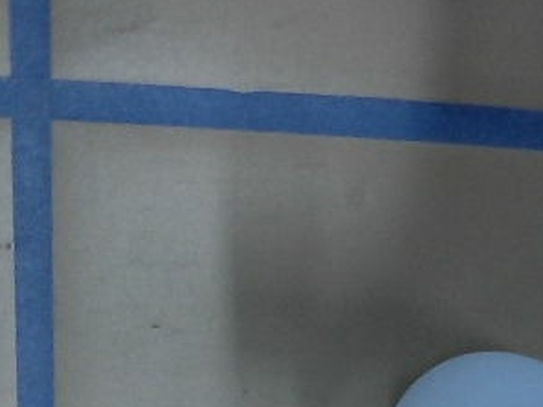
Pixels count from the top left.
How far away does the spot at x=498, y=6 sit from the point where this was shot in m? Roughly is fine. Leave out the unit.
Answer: 0.21
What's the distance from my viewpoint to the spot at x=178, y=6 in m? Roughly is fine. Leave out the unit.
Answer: 0.21
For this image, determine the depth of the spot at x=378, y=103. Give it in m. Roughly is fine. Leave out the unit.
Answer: 0.21
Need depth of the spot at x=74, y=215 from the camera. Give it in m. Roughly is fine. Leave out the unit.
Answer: 0.22
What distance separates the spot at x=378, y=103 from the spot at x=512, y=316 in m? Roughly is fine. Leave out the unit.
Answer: 0.07
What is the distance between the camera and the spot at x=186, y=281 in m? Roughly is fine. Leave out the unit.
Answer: 0.22
